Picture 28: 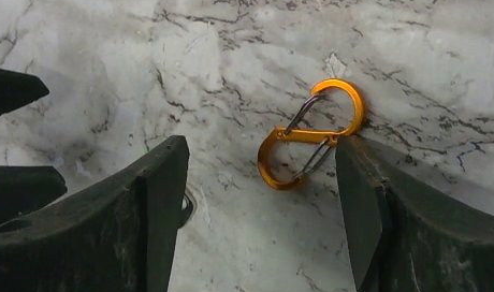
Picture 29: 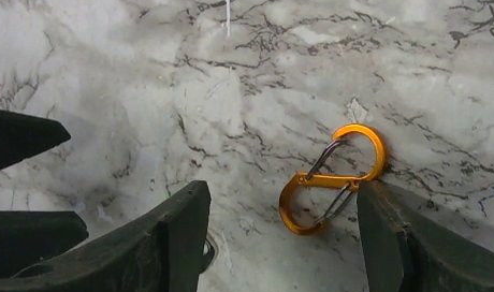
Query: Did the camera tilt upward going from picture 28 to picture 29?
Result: yes
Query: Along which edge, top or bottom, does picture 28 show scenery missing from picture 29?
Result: bottom
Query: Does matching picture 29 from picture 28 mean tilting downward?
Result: no
